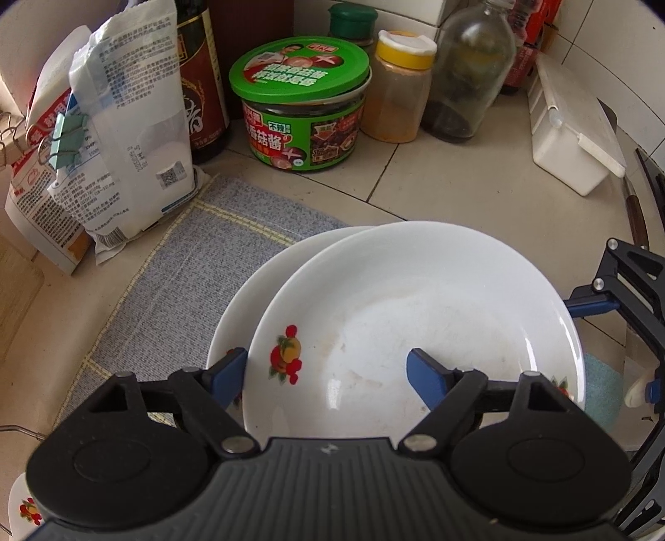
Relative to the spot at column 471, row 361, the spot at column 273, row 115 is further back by 3 centimetres.
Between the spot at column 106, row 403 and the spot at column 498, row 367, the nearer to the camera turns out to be the spot at column 106, row 403.
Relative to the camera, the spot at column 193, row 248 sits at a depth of 20 centimetres.
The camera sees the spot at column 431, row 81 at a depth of 21 centimetres.
